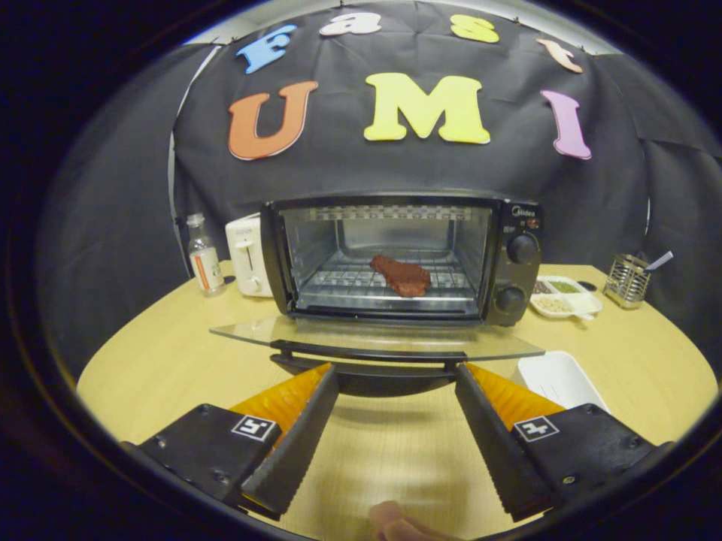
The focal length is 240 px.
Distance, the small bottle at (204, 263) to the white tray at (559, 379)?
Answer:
approx. 0.617 m
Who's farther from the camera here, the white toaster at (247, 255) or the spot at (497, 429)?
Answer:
the white toaster at (247, 255)
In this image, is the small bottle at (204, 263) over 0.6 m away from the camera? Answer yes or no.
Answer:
no
